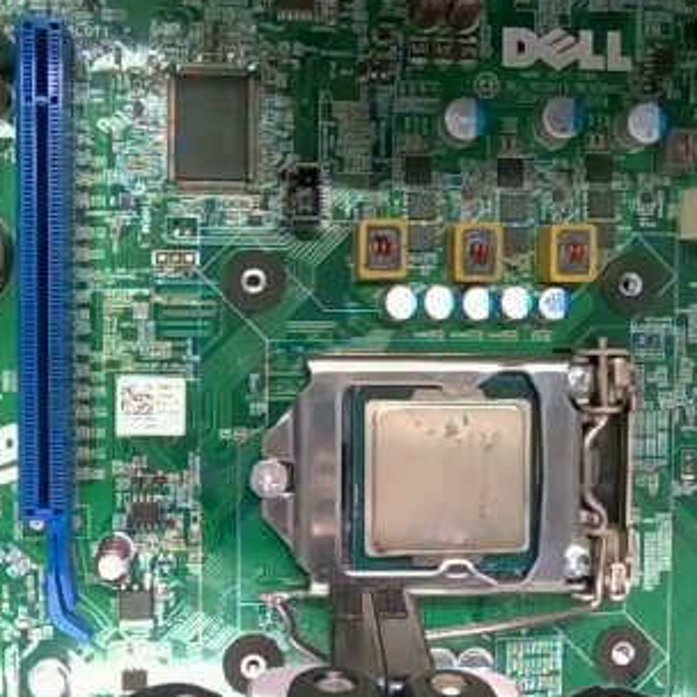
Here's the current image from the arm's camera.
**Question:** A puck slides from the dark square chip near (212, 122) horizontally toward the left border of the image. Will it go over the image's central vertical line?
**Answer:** no

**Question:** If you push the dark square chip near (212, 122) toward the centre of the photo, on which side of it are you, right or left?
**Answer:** left

